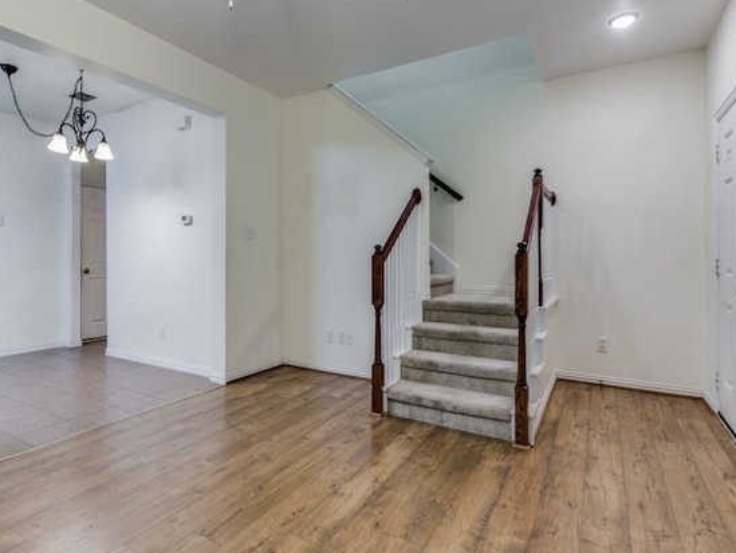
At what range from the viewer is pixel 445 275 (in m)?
4.31

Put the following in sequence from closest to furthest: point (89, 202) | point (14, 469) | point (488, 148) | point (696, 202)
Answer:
point (14, 469) → point (696, 202) → point (488, 148) → point (89, 202)

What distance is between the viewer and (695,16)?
291 cm

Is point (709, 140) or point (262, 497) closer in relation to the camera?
point (262, 497)

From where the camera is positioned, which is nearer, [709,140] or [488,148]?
[709,140]

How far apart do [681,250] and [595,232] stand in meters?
0.62

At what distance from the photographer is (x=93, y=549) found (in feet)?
5.57

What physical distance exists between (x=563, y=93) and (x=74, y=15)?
3826 mm

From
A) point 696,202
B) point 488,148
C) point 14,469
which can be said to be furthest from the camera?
point 488,148

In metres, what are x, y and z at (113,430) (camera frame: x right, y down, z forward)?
(-1.69, 1.01, 2.82)

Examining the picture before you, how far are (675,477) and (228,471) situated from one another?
2.34m

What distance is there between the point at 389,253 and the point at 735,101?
2.36 meters

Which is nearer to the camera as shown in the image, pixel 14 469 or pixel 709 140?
pixel 14 469

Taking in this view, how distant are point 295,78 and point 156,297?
2654mm

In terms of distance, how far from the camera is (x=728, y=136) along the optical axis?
2.80 m

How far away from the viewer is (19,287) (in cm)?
493

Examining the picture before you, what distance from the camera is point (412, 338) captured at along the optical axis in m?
3.52

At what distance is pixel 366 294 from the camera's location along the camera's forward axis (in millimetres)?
4122

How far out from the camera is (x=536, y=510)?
201 centimetres

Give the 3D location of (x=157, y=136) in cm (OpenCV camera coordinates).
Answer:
(-224, -149, 442)

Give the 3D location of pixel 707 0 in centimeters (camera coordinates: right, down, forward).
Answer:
(216, -176, 272)

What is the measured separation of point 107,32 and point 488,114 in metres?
3.23

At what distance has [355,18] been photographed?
290 cm
